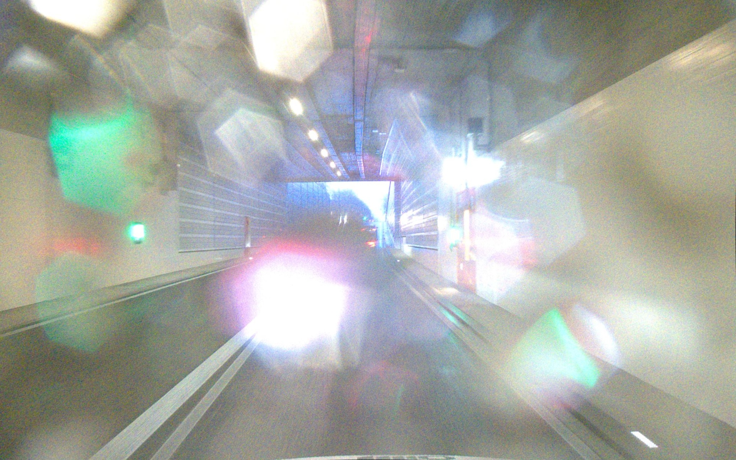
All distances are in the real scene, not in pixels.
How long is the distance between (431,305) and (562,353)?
4911mm

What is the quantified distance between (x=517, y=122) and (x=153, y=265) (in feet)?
38.8

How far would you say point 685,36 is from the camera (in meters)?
5.46

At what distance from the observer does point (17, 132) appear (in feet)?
36.3

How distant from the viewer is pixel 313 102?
57.7ft

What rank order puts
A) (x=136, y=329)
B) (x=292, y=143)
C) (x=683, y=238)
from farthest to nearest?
(x=292, y=143)
(x=136, y=329)
(x=683, y=238)

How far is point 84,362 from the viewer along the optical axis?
6.95 metres

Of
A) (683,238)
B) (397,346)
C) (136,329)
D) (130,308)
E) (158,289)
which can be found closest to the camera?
(683,238)

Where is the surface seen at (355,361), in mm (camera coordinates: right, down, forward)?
(-217, 1508, 7241)

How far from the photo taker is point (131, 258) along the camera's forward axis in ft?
53.7

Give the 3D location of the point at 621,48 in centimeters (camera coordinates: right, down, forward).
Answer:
(270, -186, 677)

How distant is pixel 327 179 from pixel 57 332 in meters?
37.8

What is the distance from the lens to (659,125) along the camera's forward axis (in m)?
5.93

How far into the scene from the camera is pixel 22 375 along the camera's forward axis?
633cm

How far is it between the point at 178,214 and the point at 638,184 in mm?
17130

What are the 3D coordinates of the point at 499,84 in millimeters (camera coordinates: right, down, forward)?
(2413, -2607, 11934)

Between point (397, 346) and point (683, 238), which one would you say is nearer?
point (683, 238)

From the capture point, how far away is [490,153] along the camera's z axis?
42.4 ft

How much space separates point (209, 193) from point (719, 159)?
21.7 meters

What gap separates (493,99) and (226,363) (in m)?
8.03

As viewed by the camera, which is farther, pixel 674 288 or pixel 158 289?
pixel 158 289

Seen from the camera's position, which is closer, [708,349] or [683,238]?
[708,349]

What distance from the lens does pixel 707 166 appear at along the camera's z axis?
523cm
